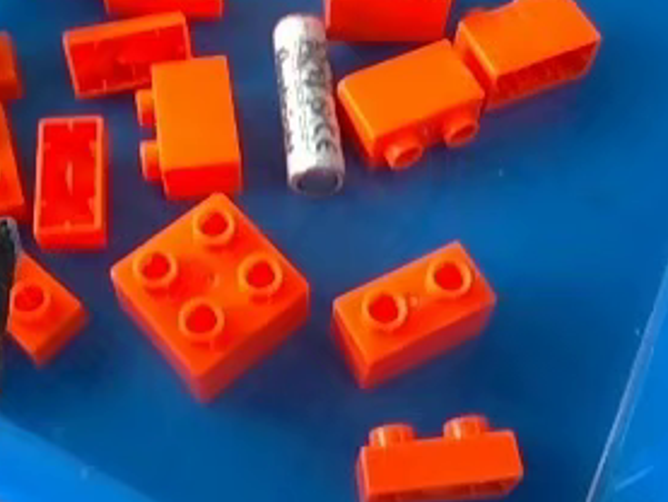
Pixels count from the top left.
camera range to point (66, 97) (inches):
9.1
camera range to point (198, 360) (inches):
7.2
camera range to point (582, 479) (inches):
7.6
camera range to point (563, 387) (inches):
7.9
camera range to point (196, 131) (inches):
8.3
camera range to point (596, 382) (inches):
8.0
